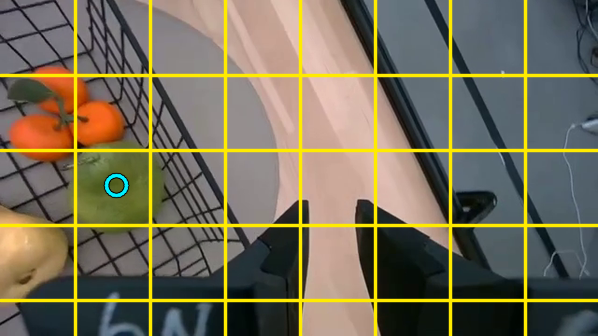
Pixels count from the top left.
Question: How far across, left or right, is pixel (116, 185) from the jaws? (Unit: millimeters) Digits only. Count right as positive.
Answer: -151

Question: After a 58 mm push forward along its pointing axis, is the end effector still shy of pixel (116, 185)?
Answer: Yep.

